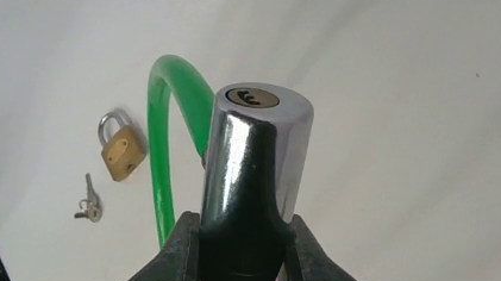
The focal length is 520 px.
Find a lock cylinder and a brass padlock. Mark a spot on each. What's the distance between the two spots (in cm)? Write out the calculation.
Lock cylinder: pixel (263, 114), depth ≈ 10.1 cm
Brass padlock: pixel (123, 151), depth ≈ 42.0 cm
Offset in the image plane ≈ 10.7 cm
Depth offset = 42.0 − 10.1 = 31.9 cm
Total distance = √(offset in the image plane² + depth offset²) = √(10.7² + 31.9²) = 33.6 cm
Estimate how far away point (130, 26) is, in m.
0.453
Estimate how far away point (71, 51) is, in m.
0.494
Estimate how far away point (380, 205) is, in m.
0.307
